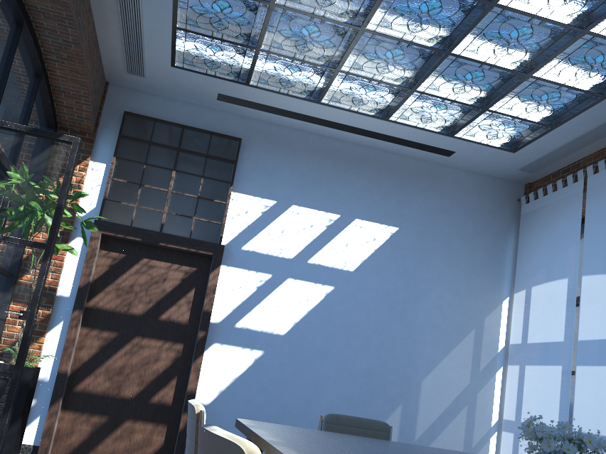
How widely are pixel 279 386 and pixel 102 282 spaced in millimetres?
2212

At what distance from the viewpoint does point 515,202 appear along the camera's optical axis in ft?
26.1

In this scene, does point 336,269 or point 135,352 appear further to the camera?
point 336,269

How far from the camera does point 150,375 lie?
665 centimetres

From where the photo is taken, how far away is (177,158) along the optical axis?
7.06 m

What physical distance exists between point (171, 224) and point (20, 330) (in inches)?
119

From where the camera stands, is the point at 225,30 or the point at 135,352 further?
the point at 135,352

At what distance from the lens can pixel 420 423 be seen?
710cm

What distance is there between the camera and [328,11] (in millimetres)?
5111

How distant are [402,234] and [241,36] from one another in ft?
10.2

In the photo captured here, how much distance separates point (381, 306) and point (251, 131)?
8.33ft

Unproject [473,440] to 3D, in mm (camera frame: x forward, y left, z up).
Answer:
(7192, -1967, -2472)

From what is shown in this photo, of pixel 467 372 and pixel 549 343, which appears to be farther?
pixel 467 372

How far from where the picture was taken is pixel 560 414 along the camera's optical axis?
245 inches

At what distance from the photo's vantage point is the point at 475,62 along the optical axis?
17.9 feet

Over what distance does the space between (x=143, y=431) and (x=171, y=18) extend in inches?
161

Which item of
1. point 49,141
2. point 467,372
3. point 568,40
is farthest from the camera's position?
point 467,372

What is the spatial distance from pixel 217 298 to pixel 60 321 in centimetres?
162

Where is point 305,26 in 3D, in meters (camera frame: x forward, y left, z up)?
(5.39, -0.02, 1.70)

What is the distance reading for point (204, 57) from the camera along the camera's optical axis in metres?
6.20

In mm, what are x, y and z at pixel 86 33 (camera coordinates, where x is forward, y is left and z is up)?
(5634, 1911, 1712)

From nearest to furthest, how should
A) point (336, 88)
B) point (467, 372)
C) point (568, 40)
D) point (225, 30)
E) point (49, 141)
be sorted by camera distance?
point (49, 141) → point (568, 40) → point (225, 30) → point (336, 88) → point (467, 372)

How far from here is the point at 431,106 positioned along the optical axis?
6.43 meters
